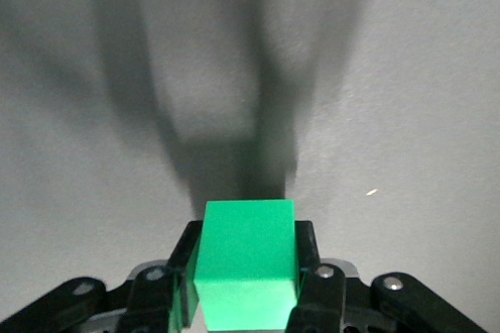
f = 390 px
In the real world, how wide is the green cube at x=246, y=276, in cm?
About 3.3 cm
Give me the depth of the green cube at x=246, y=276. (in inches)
About 5.0 in
